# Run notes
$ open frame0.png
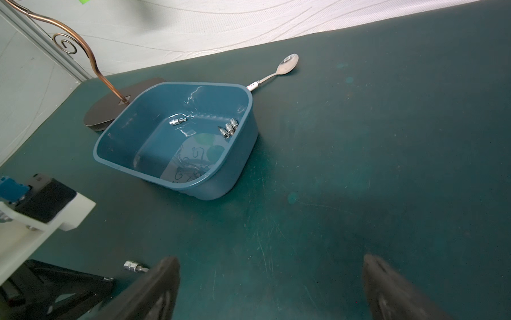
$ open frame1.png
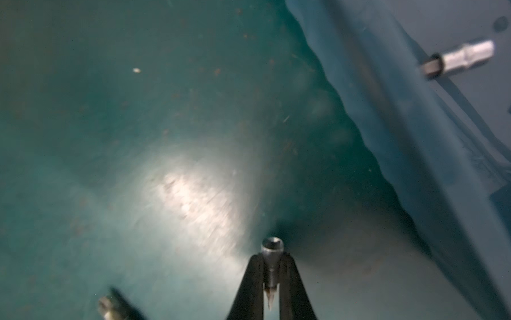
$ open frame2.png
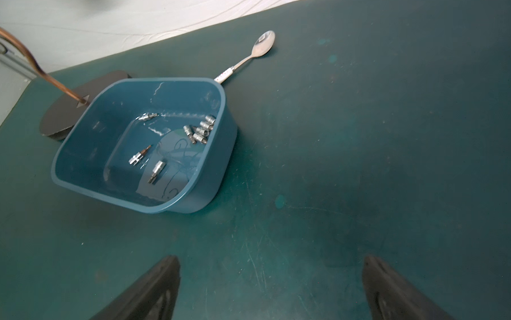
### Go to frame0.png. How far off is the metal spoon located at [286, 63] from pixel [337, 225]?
30.7 centimetres

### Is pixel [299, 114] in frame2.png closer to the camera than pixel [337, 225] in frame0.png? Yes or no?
no

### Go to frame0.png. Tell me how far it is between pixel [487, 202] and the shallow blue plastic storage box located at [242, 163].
27.3 centimetres

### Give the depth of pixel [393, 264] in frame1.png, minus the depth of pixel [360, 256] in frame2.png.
-7.9 centimetres

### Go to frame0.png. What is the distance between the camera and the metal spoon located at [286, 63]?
38.8 centimetres

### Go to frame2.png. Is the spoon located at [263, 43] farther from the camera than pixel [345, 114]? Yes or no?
yes

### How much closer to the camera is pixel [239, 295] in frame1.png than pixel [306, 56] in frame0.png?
34.1 centimetres

